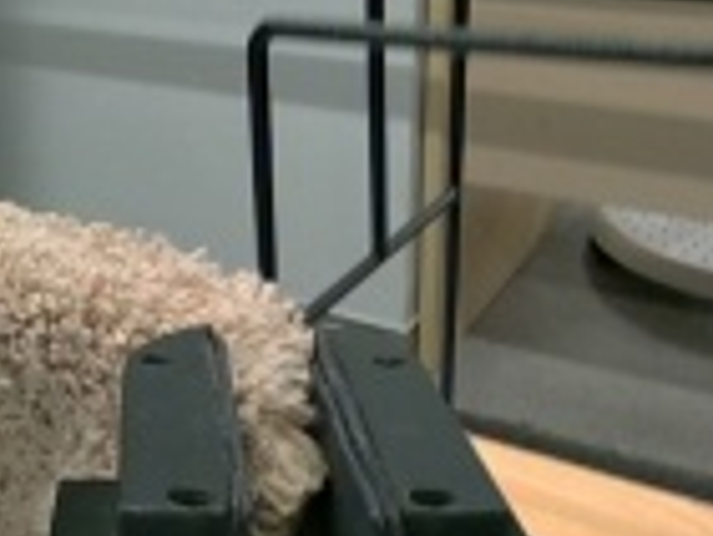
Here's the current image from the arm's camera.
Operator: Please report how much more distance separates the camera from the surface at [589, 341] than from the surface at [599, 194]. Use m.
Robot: 0.30 m
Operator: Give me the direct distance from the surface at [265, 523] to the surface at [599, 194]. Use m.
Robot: 1.51 m
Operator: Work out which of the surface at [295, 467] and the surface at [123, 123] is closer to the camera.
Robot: the surface at [295, 467]
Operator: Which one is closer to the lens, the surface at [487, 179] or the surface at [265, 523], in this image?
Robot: the surface at [265, 523]
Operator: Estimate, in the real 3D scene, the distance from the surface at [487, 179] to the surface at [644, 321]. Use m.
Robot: 0.46 m
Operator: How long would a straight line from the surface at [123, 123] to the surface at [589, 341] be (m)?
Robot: 0.84 m
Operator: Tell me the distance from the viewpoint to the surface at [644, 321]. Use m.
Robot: 1.91 m
